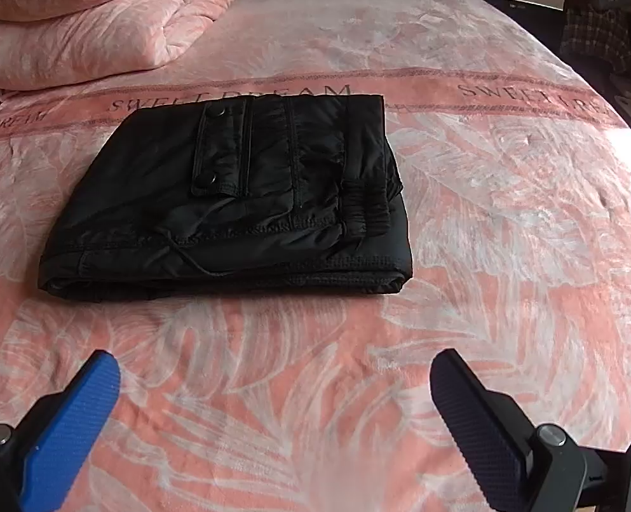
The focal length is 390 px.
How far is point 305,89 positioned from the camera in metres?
0.573

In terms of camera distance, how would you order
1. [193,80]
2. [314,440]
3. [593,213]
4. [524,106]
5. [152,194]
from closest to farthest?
[314,440], [152,194], [593,213], [524,106], [193,80]

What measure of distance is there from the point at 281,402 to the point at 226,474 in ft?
0.231

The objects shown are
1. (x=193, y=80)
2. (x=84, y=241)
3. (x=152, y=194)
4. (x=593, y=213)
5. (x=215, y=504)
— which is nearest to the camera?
(x=215, y=504)

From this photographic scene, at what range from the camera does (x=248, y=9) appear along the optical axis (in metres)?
0.895

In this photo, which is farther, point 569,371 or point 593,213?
point 593,213

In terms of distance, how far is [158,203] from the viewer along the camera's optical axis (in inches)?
12.81

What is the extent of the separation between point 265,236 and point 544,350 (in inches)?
10.05

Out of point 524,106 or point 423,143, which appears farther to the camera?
point 524,106

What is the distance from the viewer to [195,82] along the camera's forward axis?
62.2cm

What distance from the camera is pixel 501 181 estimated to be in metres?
0.429

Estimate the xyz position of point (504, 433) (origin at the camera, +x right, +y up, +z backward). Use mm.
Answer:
(43, -39, -73)

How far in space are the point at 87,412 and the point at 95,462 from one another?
21.8 centimetres

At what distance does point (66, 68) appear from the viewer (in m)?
0.642

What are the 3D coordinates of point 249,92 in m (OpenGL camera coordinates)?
(-0.102, 0.263, -0.581)

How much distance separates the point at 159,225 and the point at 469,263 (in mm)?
279

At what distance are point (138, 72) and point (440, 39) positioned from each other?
643 mm

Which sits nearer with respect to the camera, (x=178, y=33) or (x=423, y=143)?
(x=423, y=143)

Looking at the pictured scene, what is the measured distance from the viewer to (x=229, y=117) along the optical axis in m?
0.363

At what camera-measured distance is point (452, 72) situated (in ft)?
2.002

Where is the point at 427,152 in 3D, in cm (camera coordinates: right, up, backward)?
(14.1, 12.8, -46.0)

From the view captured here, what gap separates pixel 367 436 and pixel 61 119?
0.719m

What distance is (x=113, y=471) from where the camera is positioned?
0.752 feet
